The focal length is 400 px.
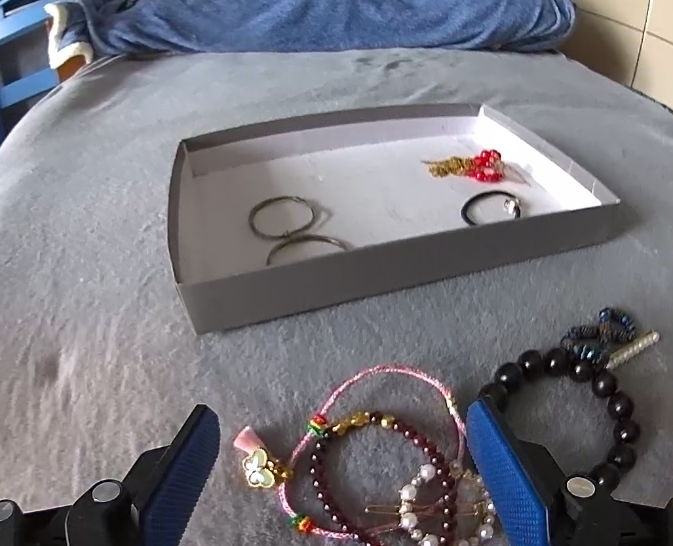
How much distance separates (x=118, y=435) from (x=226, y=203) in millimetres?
184

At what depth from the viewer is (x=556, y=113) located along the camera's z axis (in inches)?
19.59

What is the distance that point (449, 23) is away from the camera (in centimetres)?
83.9

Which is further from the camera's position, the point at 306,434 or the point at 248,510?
the point at 306,434

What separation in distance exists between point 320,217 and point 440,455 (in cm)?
17.7

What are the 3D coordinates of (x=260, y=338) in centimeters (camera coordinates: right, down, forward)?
(-3.8, 3.2, 19.6)

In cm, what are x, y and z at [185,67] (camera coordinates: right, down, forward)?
(-30.2, -41.9, 69.8)

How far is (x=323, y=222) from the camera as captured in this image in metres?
0.27

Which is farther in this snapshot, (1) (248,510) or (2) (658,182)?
(2) (658,182)

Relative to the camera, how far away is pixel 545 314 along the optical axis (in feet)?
0.67

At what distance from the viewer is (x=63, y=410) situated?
160mm

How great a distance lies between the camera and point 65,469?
0.445 feet

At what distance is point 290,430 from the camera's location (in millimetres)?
159

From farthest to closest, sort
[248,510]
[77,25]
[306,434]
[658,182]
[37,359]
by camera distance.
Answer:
1. [77,25]
2. [658,182]
3. [37,359]
4. [306,434]
5. [248,510]

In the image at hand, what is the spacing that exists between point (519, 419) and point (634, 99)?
0.90 meters

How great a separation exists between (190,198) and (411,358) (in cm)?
19.9

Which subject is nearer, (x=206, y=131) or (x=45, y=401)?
(x=45, y=401)

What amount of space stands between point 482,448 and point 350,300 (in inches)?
4.90

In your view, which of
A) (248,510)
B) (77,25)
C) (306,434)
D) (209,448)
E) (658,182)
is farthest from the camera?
(77,25)

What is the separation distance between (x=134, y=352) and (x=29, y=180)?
31.4 centimetres

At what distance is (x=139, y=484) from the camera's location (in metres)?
0.07

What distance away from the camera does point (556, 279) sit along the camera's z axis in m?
0.23

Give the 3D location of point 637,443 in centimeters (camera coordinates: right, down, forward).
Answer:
(14.3, 7.7, 13.8)
